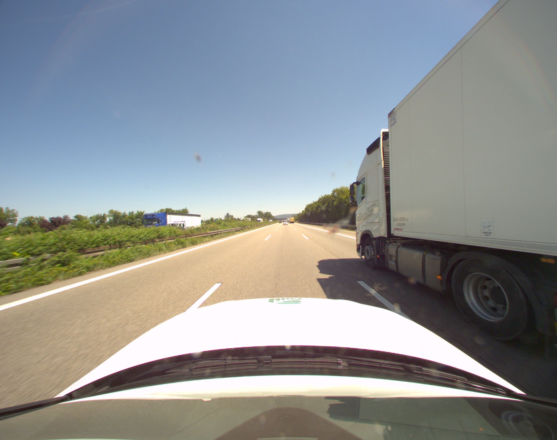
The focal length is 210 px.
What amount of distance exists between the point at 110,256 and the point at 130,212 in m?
88.1

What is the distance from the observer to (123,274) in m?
6.17

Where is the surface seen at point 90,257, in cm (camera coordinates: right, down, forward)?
(-644, 128, 699)

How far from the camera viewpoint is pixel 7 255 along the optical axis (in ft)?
16.8

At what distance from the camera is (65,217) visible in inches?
2628

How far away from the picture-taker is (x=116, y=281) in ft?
18.1

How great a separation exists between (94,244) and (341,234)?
19270 mm

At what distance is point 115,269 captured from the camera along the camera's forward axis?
23.1ft

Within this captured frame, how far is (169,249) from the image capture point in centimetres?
1119

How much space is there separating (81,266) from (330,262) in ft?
26.1

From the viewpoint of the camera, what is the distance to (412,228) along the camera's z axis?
4126 mm

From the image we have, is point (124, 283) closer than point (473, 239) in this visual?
No

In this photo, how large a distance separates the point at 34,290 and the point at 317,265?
290 inches

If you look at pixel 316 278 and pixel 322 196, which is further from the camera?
pixel 322 196

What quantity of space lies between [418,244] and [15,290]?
901 cm

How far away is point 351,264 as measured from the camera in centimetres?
703

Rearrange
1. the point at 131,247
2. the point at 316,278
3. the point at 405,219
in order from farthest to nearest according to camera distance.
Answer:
the point at 131,247 > the point at 316,278 > the point at 405,219

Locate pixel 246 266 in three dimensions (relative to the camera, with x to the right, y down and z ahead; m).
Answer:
(-1.21, 1.59, 7.04)

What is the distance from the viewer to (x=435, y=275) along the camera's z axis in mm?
3659

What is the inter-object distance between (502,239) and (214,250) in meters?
11.0

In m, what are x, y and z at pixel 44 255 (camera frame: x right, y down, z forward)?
(-6.58, 0.99, 5.76)

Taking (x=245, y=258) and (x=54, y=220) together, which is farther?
(x=54, y=220)

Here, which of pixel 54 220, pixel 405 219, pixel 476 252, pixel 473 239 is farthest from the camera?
pixel 54 220
